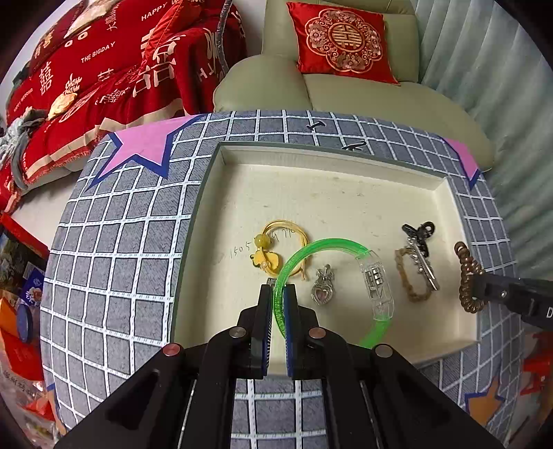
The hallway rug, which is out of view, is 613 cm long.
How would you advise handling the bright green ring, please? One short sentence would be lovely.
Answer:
Please grip it gently by its rim and lift it slowly so that it doesn't catch on the other items.
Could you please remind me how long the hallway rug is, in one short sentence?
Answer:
The hallway rug is 613 cm long.
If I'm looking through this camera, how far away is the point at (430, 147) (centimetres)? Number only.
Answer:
28.5
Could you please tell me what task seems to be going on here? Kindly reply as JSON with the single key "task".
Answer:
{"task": "picking up or placing small jewellery-like items in a shallow tray with a gripper"}
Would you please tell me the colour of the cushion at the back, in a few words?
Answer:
Red with gold patterning
